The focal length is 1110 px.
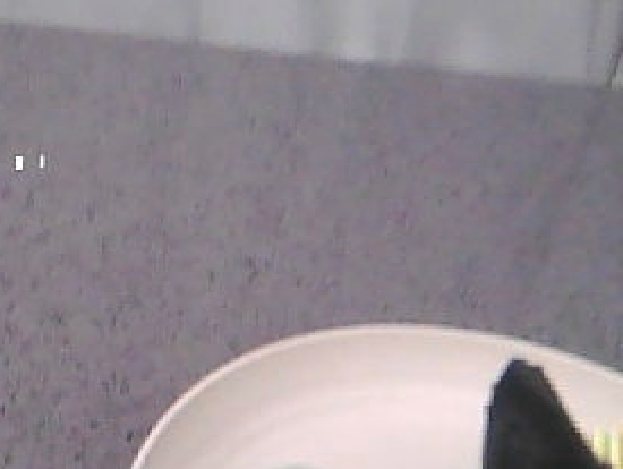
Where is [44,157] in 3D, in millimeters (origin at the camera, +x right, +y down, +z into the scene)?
(-135, -39, 553)

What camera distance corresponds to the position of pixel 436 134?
0.641 meters

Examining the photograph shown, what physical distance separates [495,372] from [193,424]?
0.391ft

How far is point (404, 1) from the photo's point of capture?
2.311ft

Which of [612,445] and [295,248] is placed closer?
[612,445]

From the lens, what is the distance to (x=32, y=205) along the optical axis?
512 mm

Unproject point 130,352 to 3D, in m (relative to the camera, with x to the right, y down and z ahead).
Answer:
(-0.071, 0.047, 0.433)

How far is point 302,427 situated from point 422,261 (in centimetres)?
15.1

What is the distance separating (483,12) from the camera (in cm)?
70.9

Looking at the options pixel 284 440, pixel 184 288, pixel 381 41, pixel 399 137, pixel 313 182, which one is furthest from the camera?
pixel 381 41

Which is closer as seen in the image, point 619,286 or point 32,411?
point 32,411

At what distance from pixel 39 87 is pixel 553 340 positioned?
31.5 centimetres

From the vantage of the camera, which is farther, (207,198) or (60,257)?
(207,198)

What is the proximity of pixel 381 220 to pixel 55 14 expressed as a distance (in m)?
0.279

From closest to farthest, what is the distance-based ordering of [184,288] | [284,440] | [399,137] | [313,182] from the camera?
[284,440]
[184,288]
[313,182]
[399,137]

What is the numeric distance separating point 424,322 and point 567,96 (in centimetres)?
28.4

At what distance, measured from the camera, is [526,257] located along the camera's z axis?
0.542 metres

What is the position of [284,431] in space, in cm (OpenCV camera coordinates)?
(-0.9, 6.9, 39.0)

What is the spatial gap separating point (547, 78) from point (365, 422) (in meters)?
0.391

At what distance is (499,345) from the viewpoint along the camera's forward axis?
423 millimetres

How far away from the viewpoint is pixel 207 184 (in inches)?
21.81

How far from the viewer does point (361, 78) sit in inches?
27.37

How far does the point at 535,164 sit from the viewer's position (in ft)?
2.062
